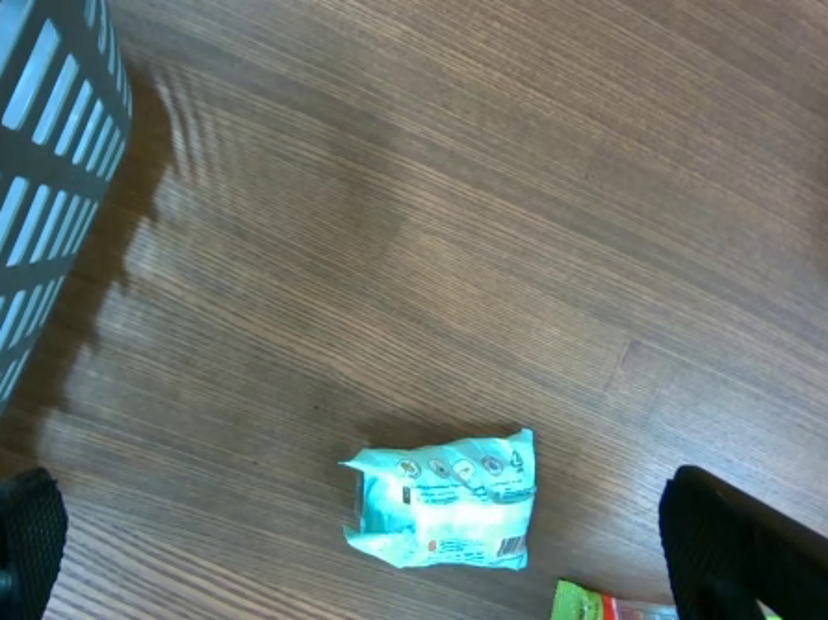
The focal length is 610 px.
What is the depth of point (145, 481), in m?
0.327
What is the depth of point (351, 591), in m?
0.349
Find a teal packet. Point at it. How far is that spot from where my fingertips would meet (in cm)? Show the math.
Where the fingertips would meet: pixel (360, 501), depth ≈ 9.5 cm
Teal packet: pixel (444, 511), depth ≈ 31.1 cm
Ahead = object depth - fingertip depth = 31.1 - 9.5 = 21.6 cm
Right of the fingertips ≈ 4.1 cm
Down from the fingertips ≈ 8.2 cm
Straight-line distance = √(ahead² + right² + down²) = √(21.6² + 4.1² + 8.2²) = 23.5 cm
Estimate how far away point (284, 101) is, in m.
0.330
